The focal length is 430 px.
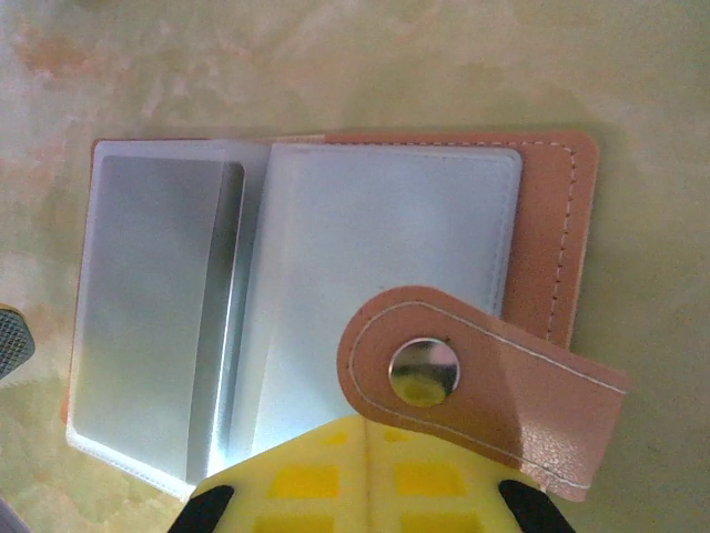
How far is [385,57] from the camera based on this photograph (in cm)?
10.2

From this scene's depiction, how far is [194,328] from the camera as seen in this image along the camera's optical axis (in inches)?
4.40

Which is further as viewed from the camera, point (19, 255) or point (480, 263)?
point (19, 255)

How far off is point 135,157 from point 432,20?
8.7 cm

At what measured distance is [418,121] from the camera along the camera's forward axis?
0.320 ft

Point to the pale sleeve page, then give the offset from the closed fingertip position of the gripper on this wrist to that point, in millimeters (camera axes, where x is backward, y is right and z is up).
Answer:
[365,244], offset (2, 0, 41)

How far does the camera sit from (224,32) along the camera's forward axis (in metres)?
0.131

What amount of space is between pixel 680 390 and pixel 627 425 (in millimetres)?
11

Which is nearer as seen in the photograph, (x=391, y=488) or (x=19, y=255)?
(x=391, y=488)

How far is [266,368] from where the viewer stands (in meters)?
0.103

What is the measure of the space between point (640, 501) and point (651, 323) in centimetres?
3.1

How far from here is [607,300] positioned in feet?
0.255

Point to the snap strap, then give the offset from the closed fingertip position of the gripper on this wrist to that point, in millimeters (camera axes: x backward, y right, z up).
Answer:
(488, 382), offset (21, 20, 17)

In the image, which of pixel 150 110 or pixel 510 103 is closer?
pixel 510 103

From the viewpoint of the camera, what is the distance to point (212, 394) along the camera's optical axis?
11.1cm

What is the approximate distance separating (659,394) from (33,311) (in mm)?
224

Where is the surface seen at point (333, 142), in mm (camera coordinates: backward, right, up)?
(-108, -6, 31)

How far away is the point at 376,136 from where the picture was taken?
10.3 cm

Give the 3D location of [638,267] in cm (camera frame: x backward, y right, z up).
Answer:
(-7.6, 4.9, 0.0)
